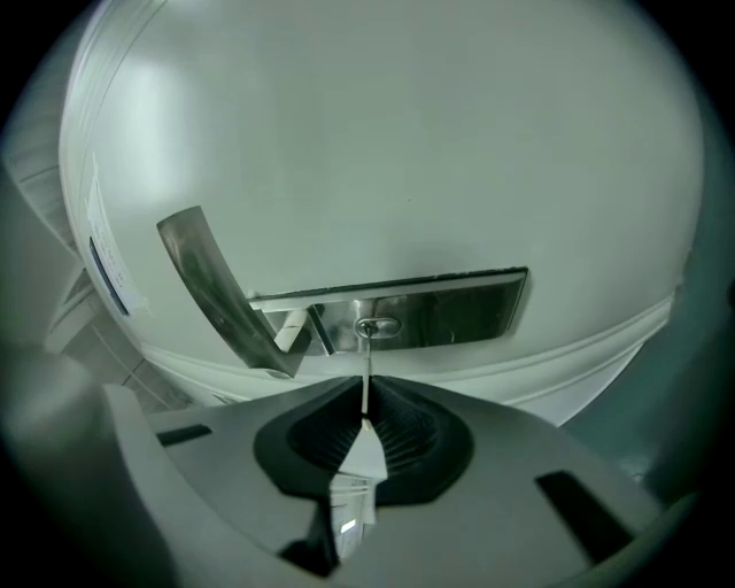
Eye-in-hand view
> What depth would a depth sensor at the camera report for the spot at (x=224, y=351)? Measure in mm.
roughly 223 mm
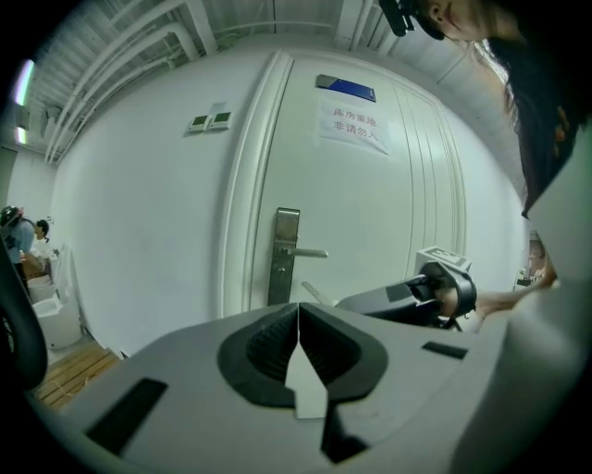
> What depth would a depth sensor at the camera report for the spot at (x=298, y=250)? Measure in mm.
roughly 354 mm
